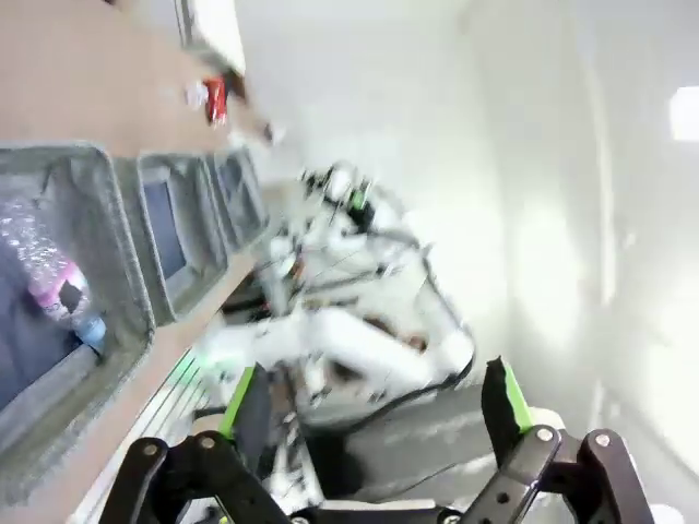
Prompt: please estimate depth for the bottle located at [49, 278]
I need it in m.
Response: 0.27 m.

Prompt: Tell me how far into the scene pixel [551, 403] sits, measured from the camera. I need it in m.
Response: 3.00 m.

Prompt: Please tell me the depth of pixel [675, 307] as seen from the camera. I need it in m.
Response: 1.56 m.

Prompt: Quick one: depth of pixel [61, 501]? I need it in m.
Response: 0.25 m.

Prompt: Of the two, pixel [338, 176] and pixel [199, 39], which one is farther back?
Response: Pixel [338, 176].

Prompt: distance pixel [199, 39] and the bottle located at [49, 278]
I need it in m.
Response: 1.04 m.

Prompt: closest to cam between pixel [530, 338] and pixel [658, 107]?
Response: Pixel [658, 107].

